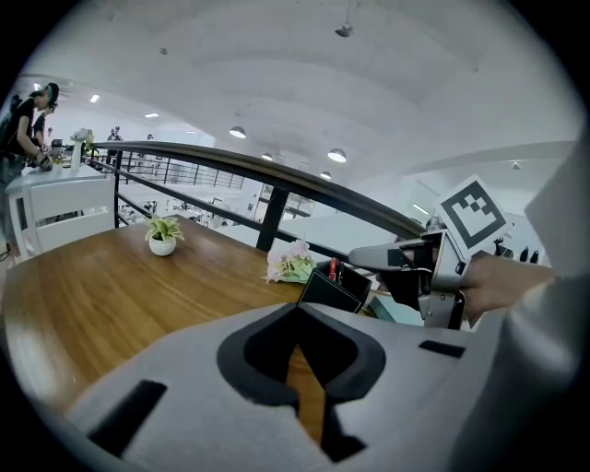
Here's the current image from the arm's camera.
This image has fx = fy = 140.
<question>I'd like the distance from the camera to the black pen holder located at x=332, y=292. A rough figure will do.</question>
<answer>7 inches</answer>
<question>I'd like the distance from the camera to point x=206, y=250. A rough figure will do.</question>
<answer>13 inches</answer>
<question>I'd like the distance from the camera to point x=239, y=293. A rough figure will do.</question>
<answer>10 inches</answer>
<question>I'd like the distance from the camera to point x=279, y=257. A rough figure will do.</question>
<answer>12 inches</answer>
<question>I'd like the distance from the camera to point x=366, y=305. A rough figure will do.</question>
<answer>14 inches</answer>
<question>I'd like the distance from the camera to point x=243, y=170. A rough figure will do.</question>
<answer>18 inches</answer>
